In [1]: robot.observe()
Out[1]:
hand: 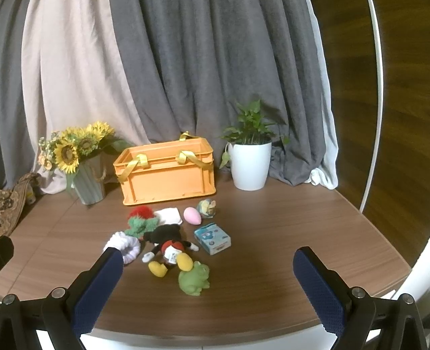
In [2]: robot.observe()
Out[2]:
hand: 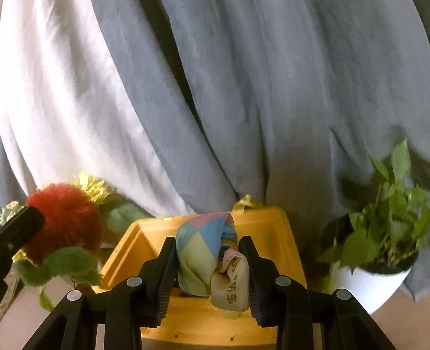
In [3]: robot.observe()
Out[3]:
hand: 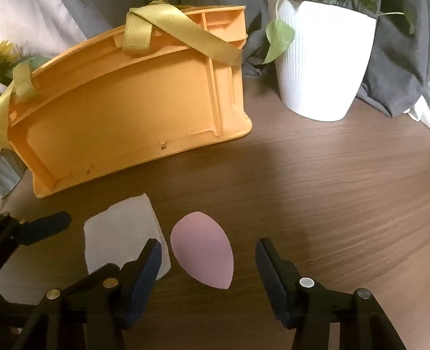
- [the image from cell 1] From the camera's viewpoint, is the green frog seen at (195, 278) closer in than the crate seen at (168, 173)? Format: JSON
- {"value": true}
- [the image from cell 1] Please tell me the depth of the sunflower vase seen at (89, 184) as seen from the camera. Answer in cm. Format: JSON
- {"value_cm": 59.1}
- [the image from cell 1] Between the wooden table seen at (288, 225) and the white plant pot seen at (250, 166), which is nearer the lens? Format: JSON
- {"value": "wooden table"}
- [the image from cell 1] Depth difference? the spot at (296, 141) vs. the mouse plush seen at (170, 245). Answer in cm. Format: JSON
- {"value_cm": 28.5}
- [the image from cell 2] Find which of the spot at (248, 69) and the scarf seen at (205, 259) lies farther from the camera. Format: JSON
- {"value": "spot at (248, 69)"}
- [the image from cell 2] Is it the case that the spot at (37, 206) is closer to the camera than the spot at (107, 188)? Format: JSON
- {"value": true}
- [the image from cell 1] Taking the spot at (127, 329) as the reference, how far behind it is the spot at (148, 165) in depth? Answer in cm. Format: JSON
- {"value_cm": 31.1}
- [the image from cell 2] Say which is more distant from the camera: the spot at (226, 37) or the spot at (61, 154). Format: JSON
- {"value": "spot at (61, 154)"}
